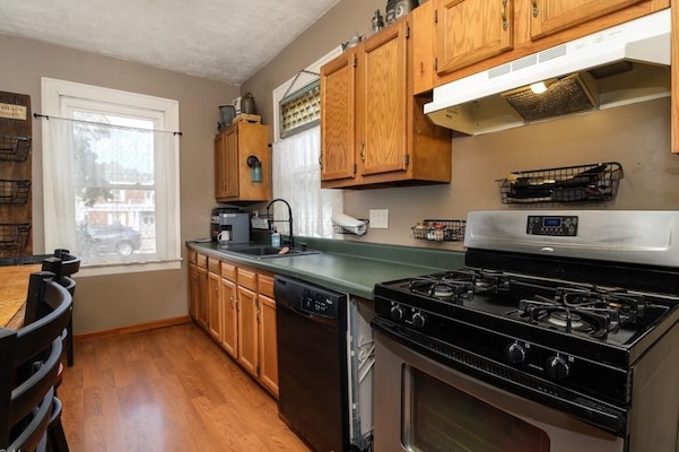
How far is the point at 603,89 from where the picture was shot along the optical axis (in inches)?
49.6

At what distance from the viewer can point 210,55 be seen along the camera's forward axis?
3.35 m

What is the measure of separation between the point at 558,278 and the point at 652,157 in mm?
503

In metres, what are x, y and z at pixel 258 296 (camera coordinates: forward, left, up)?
(2.18, 0.51, -0.44)

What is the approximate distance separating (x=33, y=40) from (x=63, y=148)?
955 mm

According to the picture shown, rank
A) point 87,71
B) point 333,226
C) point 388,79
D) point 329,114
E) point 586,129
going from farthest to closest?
point 87,71 → point 333,226 → point 329,114 → point 388,79 → point 586,129

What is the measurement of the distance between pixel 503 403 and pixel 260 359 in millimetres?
1636

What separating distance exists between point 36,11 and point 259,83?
5.89 ft

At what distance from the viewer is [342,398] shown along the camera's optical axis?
1.47 metres

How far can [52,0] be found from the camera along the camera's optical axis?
250 centimetres

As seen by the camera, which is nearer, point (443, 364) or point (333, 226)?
point (443, 364)

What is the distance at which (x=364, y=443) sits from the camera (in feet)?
4.98

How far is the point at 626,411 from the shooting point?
710 millimetres

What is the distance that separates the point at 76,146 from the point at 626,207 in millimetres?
4009

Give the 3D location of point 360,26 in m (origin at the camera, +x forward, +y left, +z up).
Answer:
(2.34, -0.14, 1.34)

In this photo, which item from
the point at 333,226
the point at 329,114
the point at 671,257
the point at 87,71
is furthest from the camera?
the point at 87,71

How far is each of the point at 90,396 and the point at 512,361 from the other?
103 inches

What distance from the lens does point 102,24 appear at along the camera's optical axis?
280 cm

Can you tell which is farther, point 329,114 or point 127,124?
point 127,124

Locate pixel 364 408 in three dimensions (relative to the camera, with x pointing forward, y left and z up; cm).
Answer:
(155, -11, -81)

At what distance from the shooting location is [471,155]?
1.71 m

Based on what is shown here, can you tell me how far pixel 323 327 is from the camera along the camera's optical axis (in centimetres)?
154

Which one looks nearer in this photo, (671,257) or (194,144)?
(671,257)
